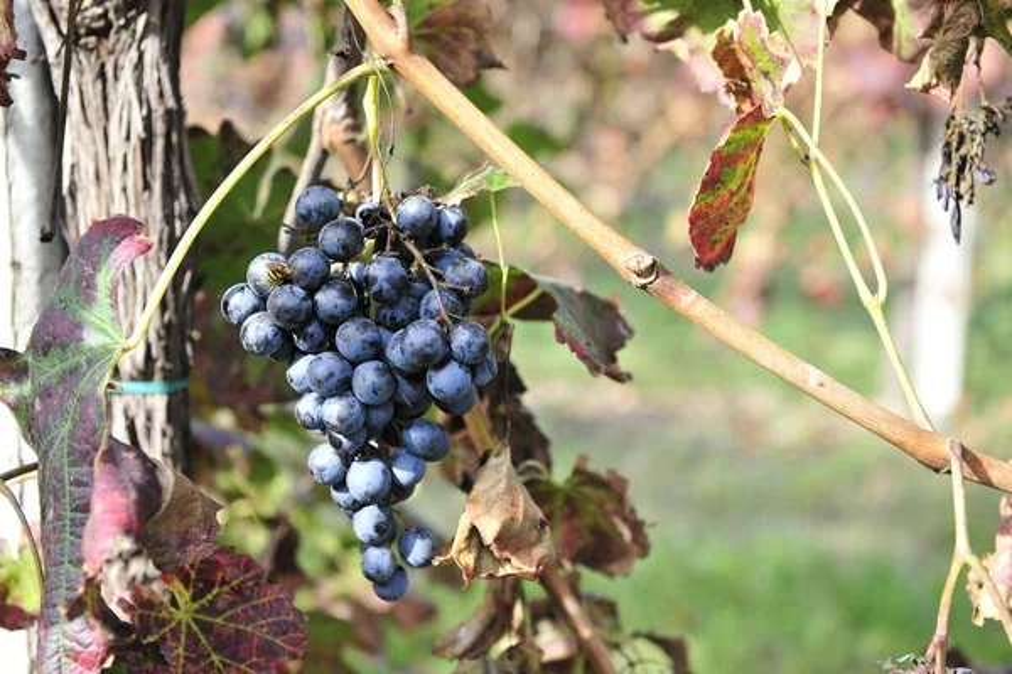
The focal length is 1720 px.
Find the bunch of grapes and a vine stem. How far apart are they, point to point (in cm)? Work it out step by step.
Bunch of grapes: pixel (373, 354), depth ≈ 59.0 cm
Vine stem: pixel (228, 187), depth ≈ 58.9 cm
Gap in the image plane ≈ 7.6 cm
Depth gap = 59.0 - 58.9 = 0.1 cm
Distance = √(gap in the image plane² + depth gap²) = √(7.6² + 0.1²) = 7.6 cm
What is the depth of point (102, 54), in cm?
71.8
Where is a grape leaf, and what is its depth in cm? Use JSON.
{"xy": [727, 191], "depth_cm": 64.5}
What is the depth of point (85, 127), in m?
0.728
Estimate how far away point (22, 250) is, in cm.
72.0
